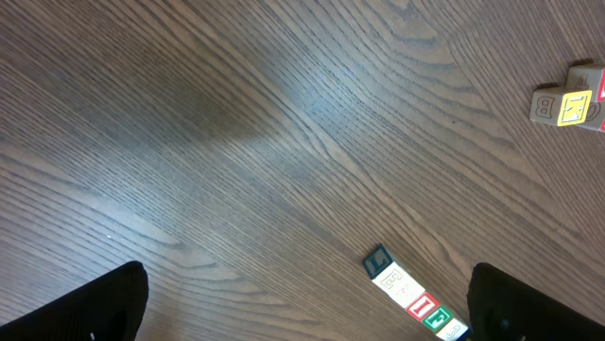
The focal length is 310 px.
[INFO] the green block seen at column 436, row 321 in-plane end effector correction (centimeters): 14.8 to the right / 22.8 down
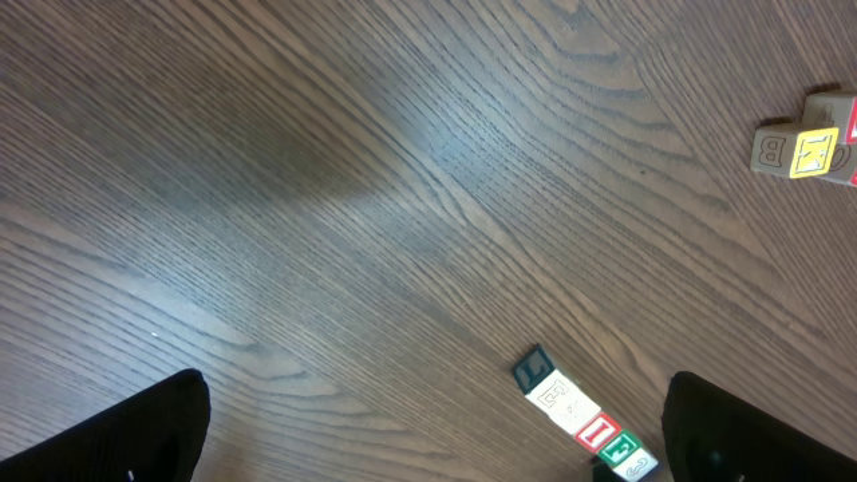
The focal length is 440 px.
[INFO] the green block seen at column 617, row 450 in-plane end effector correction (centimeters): 14.7 to the right / 22.4 down
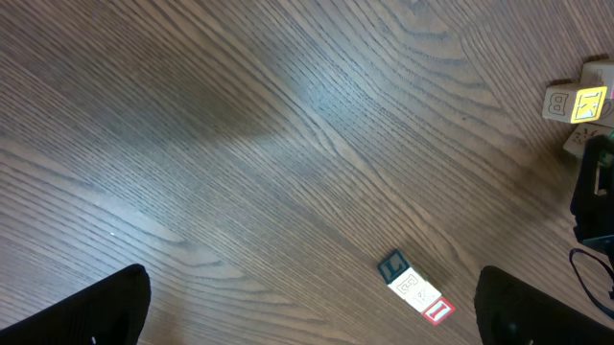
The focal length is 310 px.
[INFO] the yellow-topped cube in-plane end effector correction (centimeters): 23.0 to the right / 1.2 up
